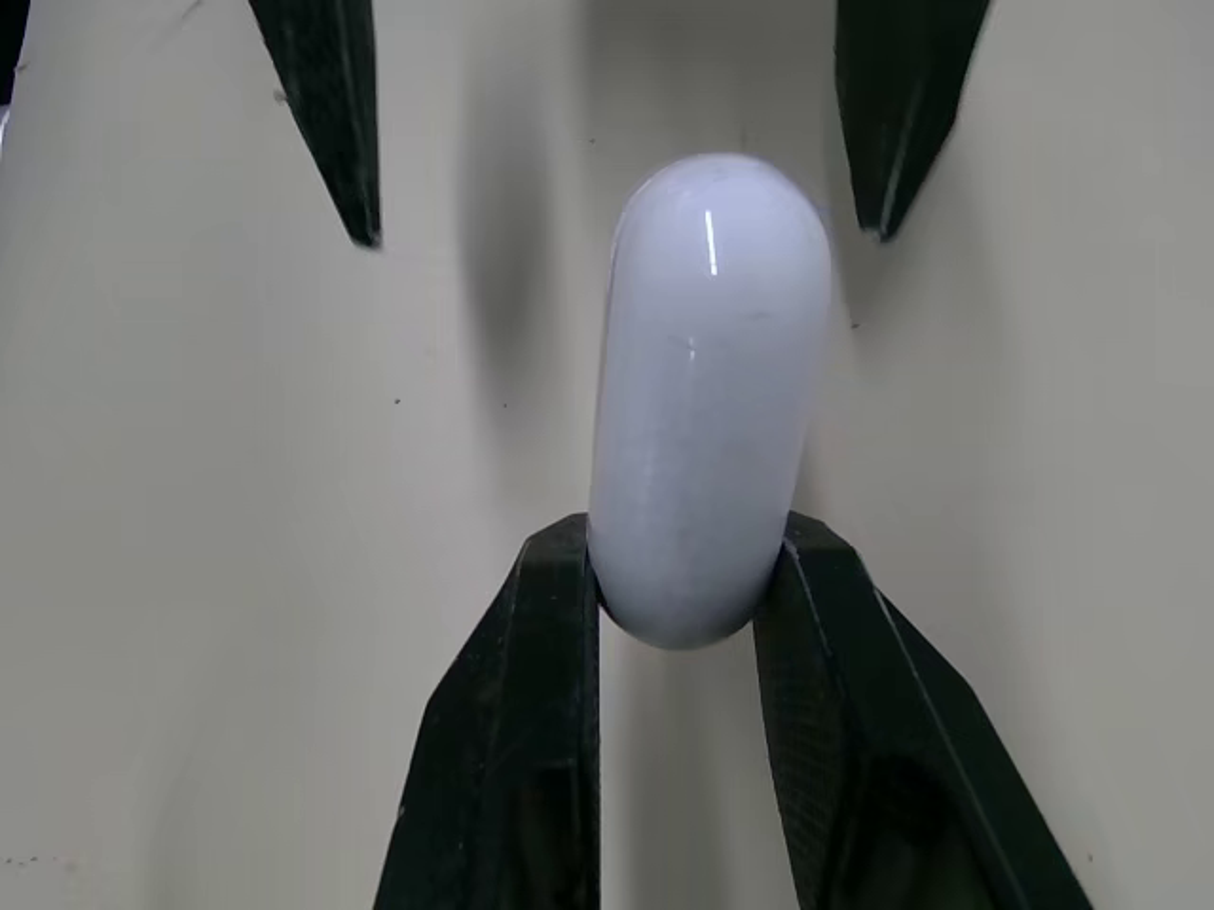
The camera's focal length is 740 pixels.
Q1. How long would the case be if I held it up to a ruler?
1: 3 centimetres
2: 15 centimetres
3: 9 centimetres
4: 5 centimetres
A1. 4

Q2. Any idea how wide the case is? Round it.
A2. 2 centimetres

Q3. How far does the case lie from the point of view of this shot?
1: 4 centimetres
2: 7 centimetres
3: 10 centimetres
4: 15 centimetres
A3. 2

